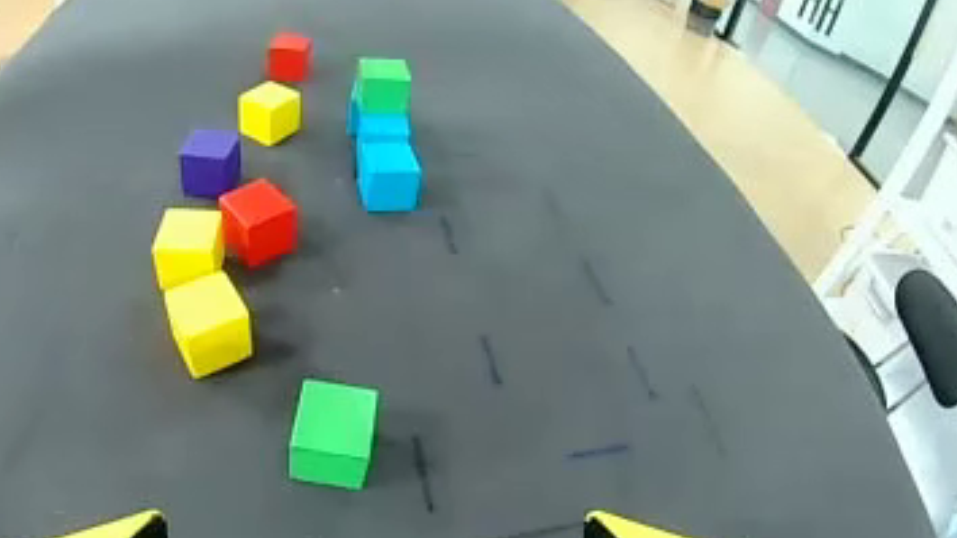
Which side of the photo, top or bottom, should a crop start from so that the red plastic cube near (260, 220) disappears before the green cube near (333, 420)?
Top.
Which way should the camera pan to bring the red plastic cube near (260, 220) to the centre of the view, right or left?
Left.
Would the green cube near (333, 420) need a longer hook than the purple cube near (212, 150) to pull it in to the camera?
No.
